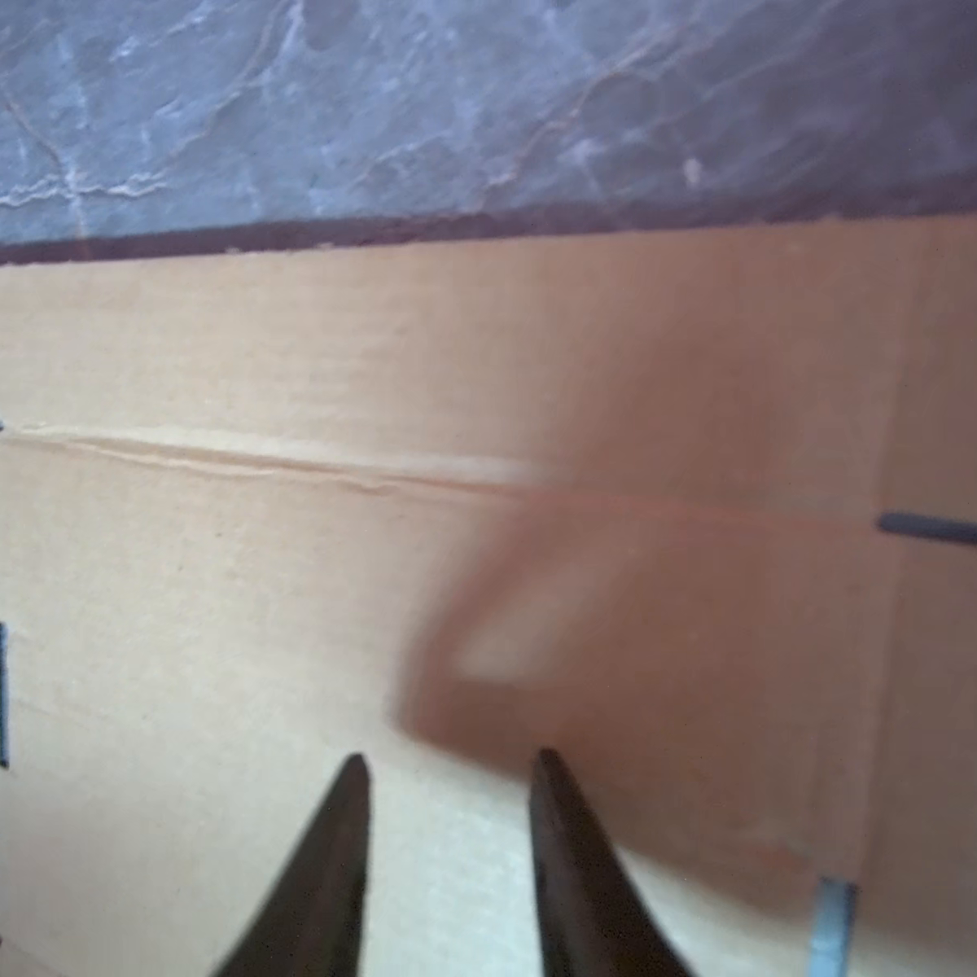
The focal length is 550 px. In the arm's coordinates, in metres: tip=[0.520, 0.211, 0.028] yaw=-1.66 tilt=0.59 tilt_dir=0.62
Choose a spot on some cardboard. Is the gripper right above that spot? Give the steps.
Cardboard: at (439, 506)
Where the gripper would land: (463, 752)
Gap right in the image ≈ -0.004 m
Gap up in the image ≈ 0.044 m
Image right, in the arm's axes = (cos(yaw), sin(yaw)) = (cos(-1.66), sin(-1.66)) = (-0.089, -0.996)
Image up, in the arm's axes = (-sin(yaw), cos(yaw)) = (0.996, -0.089)
Move = gap right × image right + gap up × image up = -0.004 × (-0.089, -0.996) + 0.044 × (0.996, -0.089) = (0.044, 0.000) m
Target = tip + move = (0.520, 0.211) + (0.044, 0.000) = (0.564, 0.211) m
Length of the move = √(0.044² + 0.000²) = 0.044 m
Lined up (within 0.02 m)? 0.044 ≥ 0.02, so no
